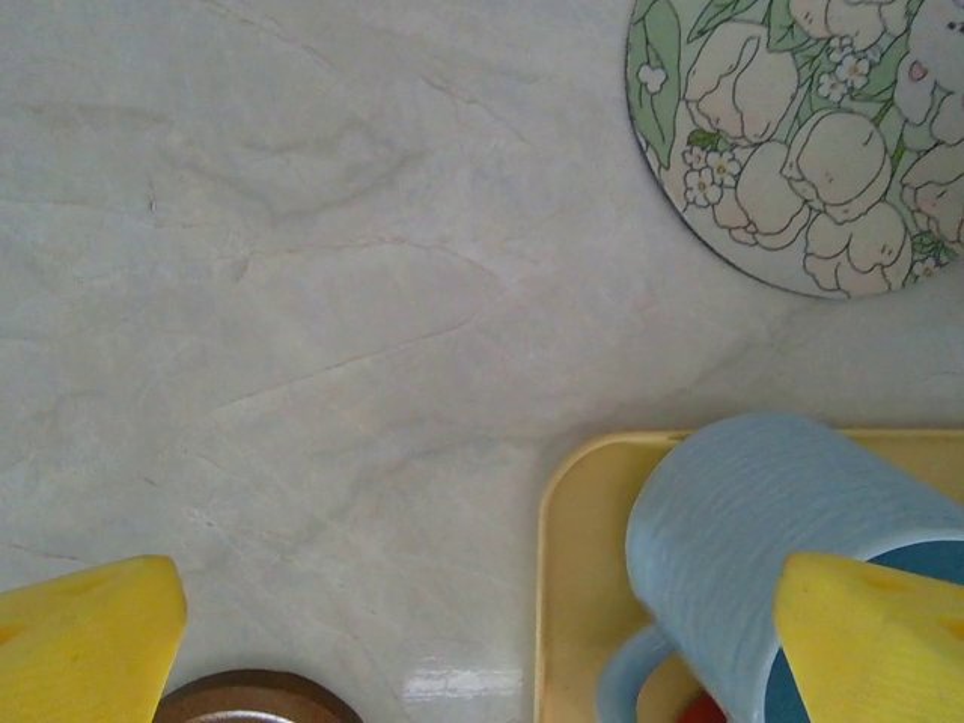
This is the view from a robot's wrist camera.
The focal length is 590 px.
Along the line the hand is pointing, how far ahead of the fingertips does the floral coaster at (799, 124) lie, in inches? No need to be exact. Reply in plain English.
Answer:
Along the gripper's pointing direction, the floral coaster at (799, 124) lies ahead of the fingertips by 8 inches.
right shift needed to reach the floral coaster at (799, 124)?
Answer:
Yes
